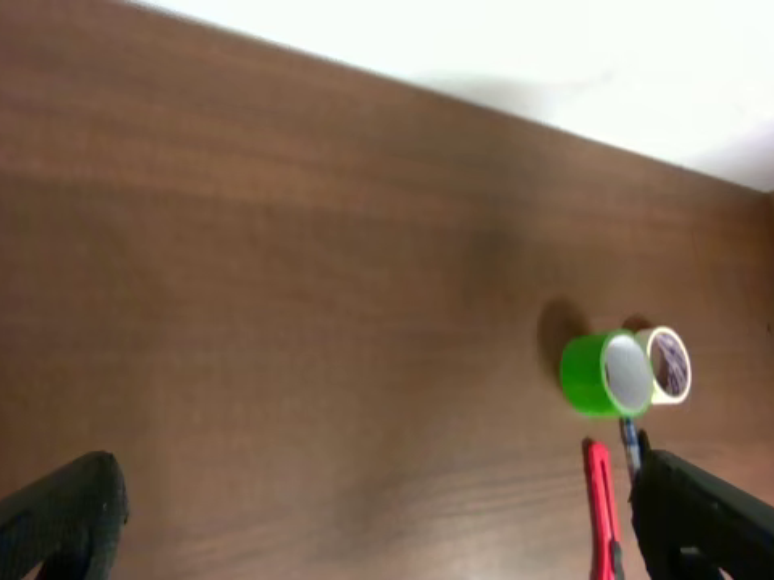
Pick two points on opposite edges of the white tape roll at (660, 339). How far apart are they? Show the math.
True size ≈ 9.2 cm
Edges: (657, 328), (676, 403)
Apparent size = √((676 - 657)² + (403 - 328)²) = 77 px
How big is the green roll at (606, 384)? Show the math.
True size ≈ 8.4 cm
Edges: (606, 334), (606, 416)
Apparent size = 416 - 334 = 82 px
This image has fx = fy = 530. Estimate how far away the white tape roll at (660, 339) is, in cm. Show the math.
Distance from the camera = focal length × true size / apparent size = 530 × 9.2 / 77 = 63.3 cm
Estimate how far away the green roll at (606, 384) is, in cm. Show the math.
Distance from the camera = focal length × true size / apparent size = 530 × 8.4 / 82 = 54.3 cm
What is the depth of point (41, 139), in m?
0.340
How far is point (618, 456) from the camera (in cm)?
57.8
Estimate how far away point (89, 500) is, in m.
0.084
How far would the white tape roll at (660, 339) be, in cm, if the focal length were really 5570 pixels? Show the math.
Distance from the camera = focal length × true size / apparent size = 5570 × 9.2 / 77 = 665.5 cm
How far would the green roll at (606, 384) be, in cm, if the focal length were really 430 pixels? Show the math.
Distance from the camera = focal length × true size / apparent size = 430 × 8.4 / 82 = 44.0 cm
